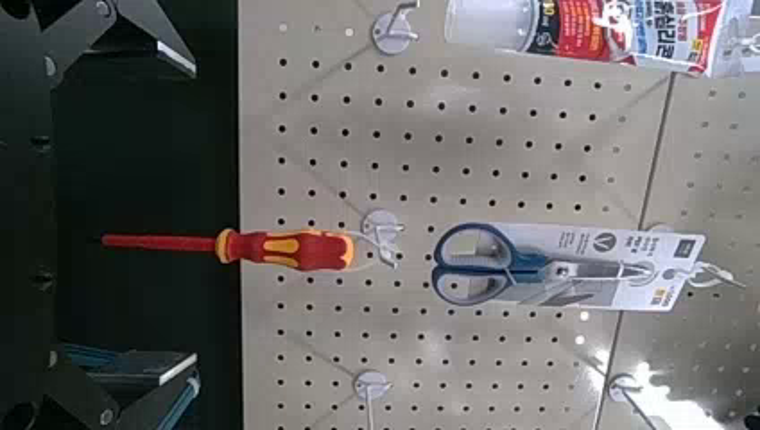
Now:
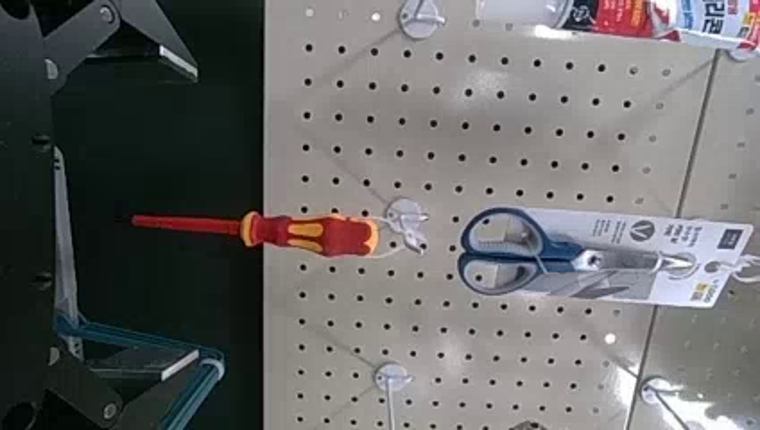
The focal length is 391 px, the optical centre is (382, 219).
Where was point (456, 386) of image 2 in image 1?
[434, 390]
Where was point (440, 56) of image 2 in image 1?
[413, 71]
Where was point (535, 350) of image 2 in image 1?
[509, 353]
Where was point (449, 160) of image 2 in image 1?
[423, 172]
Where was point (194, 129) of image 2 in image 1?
[168, 143]
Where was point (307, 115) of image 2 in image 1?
[282, 129]
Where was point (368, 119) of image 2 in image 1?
[343, 132]
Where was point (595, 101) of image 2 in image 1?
[562, 114]
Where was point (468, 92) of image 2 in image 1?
[441, 106]
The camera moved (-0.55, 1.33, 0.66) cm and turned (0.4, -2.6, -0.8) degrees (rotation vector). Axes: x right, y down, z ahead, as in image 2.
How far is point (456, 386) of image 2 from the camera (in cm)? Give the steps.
In image 1: (434, 390)
Lens distortion: small
With the camera's turn undone = (434, 390) rotated by (-0.4, 2.6, 0.8) degrees = (450, 395)
Parallax in y = 395 - 386 = 9 px, too small to triangulate
Depth by eye ≈ 41.1 cm
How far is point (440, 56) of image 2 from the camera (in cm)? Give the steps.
In image 1: (413, 71)
Lens distortion: small
With the camera's turn undone = (413, 71) rotated by (-0.4, 2.6, 0.8) degrees = (433, 74)
Parallax in y = 74 - 56 = 18 px
Pixels from centre = 74 - 219 = -145 px
Depth = (focal length * move down - pixels from centre * move ahead) / parallax = (391 * 1.33 - (-145) * 0.66) / 18 = (520.03 - (-95.7)) / 18 = 615.73 / 18 = 34.2 cm
